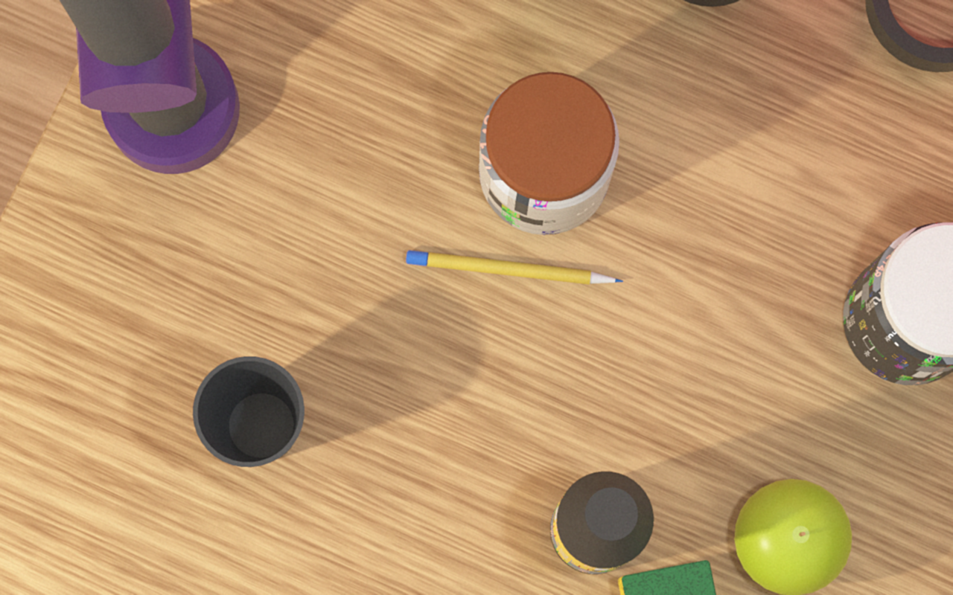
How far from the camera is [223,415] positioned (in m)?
1.440

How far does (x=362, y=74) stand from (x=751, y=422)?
34.4cm

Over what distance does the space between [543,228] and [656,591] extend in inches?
9.57

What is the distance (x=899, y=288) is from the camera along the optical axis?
1.341m

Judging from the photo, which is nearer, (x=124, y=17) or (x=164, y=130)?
(x=124, y=17)

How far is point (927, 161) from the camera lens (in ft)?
4.892

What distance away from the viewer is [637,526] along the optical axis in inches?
51.52

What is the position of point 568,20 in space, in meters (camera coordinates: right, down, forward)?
(0.061, -0.185, 1.505)

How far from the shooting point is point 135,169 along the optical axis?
4.881 feet

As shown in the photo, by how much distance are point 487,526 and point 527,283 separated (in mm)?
161

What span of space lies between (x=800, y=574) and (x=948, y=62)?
1.162ft

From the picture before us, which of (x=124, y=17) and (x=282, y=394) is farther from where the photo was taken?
(x=282, y=394)

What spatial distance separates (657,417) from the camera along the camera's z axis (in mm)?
1464

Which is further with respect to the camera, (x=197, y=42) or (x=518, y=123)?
(x=197, y=42)

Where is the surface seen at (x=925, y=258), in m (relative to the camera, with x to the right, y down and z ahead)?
(0.267, -0.023, 1.344)

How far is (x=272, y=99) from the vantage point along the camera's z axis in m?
1.496

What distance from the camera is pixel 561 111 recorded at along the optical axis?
4.529ft
